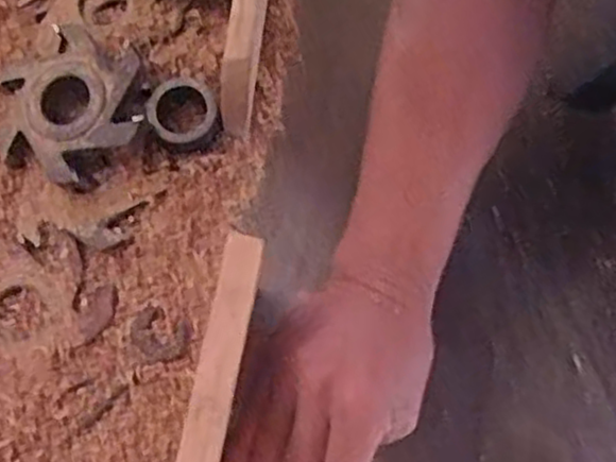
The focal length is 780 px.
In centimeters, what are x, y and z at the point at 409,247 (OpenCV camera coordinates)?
(5.7, 0.9, 44.9)

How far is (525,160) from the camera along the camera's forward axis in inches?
21.48

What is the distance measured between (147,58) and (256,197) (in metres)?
0.13

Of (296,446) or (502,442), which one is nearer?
(296,446)

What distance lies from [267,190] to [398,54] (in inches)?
6.38

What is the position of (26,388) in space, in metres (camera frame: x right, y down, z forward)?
(-0.175, 0.098, 0.477)

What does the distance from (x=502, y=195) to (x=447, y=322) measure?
0.312ft

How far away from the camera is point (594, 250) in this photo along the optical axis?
547 millimetres

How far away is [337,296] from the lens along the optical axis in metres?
0.46

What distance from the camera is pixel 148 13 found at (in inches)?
21.26

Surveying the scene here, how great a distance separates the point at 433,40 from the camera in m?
0.42

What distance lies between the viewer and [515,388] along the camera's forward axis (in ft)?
1.71

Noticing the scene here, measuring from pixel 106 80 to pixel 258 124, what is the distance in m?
0.11

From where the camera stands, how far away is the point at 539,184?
0.55 meters

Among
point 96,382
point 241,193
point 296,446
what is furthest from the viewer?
point 241,193

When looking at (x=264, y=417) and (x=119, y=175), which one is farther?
(x=119, y=175)

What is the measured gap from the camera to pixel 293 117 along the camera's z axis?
1.829 feet

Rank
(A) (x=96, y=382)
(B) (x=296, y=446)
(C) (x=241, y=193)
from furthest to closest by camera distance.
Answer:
(C) (x=241, y=193) → (A) (x=96, y=382) → (B) (x=296, y=446)

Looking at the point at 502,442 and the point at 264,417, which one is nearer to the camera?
the point at 264,417

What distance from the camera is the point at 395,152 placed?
43.7 cm

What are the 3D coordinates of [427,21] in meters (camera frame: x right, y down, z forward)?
(0.063, -0.111, 0.412)

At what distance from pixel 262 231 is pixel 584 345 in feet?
0.73

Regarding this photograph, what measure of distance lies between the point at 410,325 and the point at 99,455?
20.5cm
